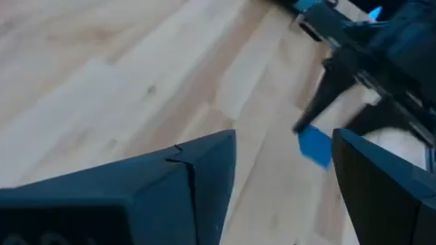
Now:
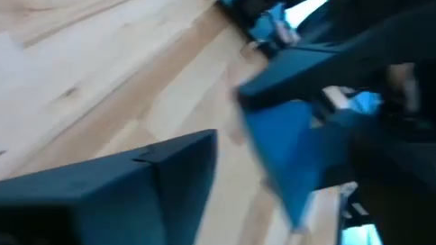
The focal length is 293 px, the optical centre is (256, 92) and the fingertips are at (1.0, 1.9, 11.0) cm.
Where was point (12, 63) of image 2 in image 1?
[105, 76]
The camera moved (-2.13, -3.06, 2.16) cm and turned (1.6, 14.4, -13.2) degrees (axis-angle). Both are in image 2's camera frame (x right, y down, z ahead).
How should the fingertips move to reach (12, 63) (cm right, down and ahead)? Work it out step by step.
In image 1: (105, 76)
Lens distortion: small
Corrected for the turn = (105, 76) rotated by (-1.6, -14.4, 13.2) degrees = (6, 32)
Shift in y = 32 - 63 = -31 px
Pixels from centre = 32 - 92 = -60 px
Depth = (focal length * move down - pixels from centre * move ahead) / shift = (293 * (-3.06) - (-60) * 2.16) / (-31) = (-896.58 - (-129.6)) / (-31) = -766.98 / (-31) = 24.7 cm
Right of the camera ~ -20.9 cm
Down from the camera ~ -2.5 cm
Offset = (right, down, depth) - fingertips = (-20.9, -2.5, 24.7) - (1.0, 1.9, 11.0) = (-21.9, -4.4, 13.7) cm
Between the fingers? no
